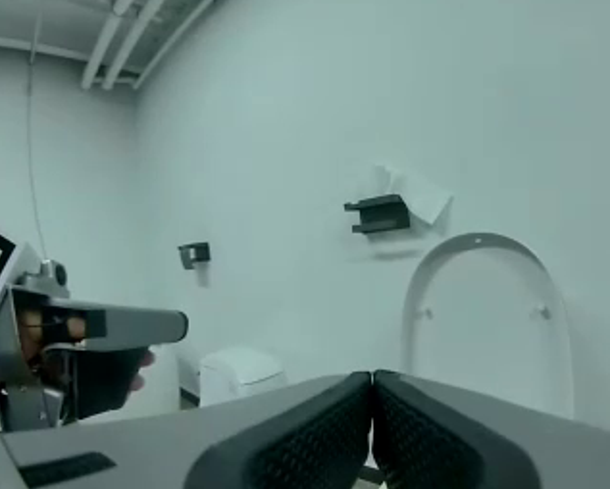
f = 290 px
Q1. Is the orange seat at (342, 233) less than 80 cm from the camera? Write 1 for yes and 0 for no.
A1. The camera can't see the orange seat from here.

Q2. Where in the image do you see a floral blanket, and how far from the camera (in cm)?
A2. I don't see any floral blanket in this image.

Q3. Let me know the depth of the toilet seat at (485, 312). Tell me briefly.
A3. 52.9 cm from the camera.

